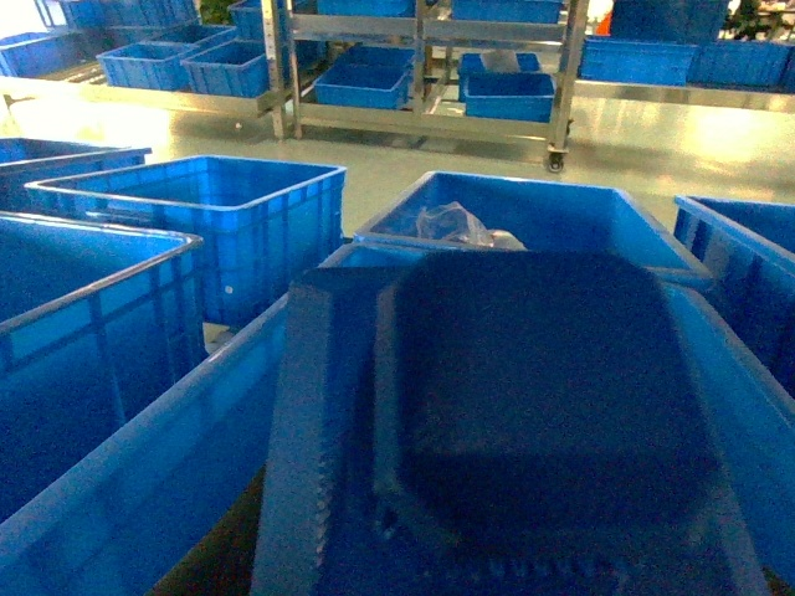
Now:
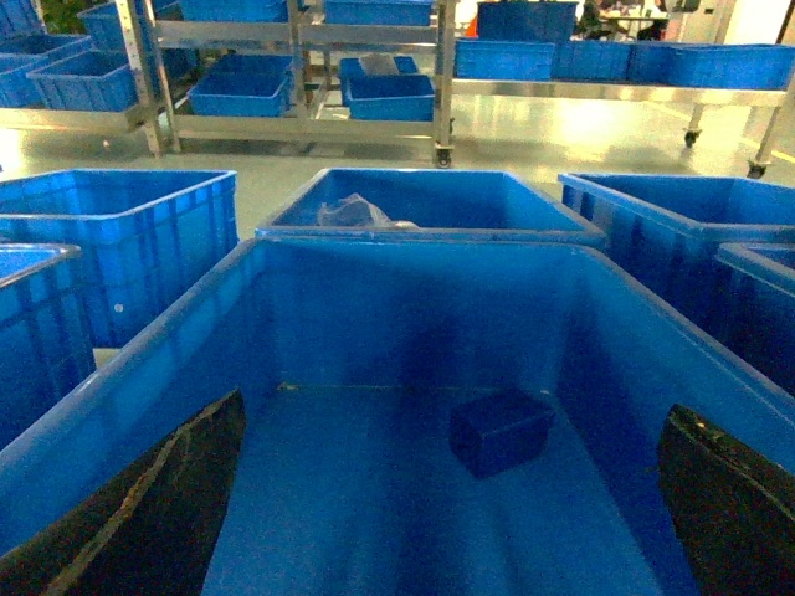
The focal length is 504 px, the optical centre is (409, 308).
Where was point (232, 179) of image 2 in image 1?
[343, 175]
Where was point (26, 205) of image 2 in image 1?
[166, 186]
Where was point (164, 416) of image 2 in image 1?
[251, 408]
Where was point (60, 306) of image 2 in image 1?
[181, 288]
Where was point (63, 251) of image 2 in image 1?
[189, 241]
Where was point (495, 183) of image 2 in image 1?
[602, 201]
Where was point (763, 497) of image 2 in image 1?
on the gripper
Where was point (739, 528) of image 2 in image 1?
on the gripper
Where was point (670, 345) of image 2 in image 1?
[758, 416]
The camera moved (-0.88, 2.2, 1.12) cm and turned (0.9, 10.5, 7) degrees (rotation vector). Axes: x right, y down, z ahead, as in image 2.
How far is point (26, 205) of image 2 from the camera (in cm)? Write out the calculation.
Same point in image 1: (166, 186)
Lens distortion: small
Corrected for the turn = (166, 186) rotated by (-0.9, -10.5, -7) degrees = (26, 220)
Parallax in y = 220 - 205 = 15 px
Pixels from centre = 220 - 308 = -88 px
Depth = (focal length * move down - pixels from centre * move ahead) / parallax = (504 * 2.2 - (-88) * 1.12) / 15 = (1108.8 - (-98.56)) / 15 = 1207.36 / 15 = 80.5 cm
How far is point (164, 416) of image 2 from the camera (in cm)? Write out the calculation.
Same point in image 1: (251, 408)
Lens distortion: small
Corrected for the turn = (251, 408) rotated by (-0.9, -10.5, -7) degrees = (157, 450)
Parallax in y = 450 - 416 = 34 px
Pixels from centre = 450 - 308 = 142 px
Depth = (focal length * move down - pixels from centre * move ahead) / parallax = (504 * 2.2 - 142 * 1.12) / 34 = (1108.8 - 159.04) / 34 = 949.76 / 34 = 27.9 cm
